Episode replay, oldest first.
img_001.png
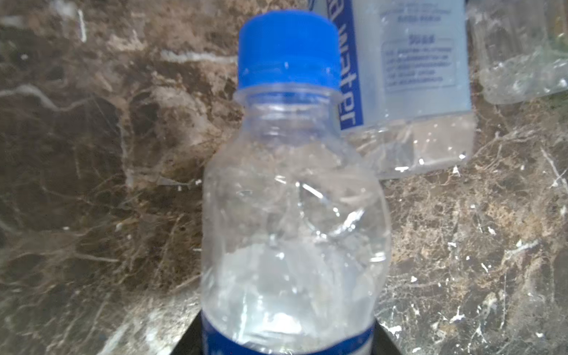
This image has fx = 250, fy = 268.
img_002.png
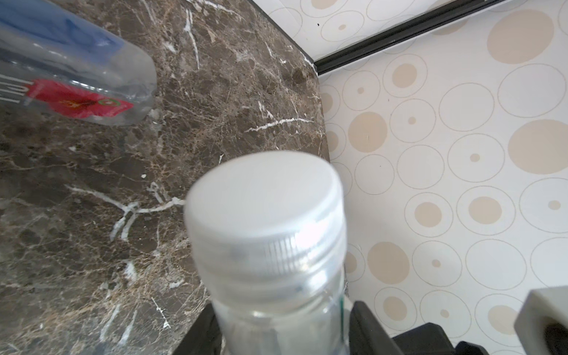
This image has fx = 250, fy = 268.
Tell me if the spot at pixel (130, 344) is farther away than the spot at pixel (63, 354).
Yes.

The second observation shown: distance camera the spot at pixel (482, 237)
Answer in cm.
55

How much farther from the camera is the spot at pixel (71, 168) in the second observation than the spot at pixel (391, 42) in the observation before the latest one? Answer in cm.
9

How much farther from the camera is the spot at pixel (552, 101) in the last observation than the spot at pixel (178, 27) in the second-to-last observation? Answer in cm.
38

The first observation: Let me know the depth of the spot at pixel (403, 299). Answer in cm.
17

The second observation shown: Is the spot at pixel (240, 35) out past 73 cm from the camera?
No.

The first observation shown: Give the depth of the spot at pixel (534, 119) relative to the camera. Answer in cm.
20

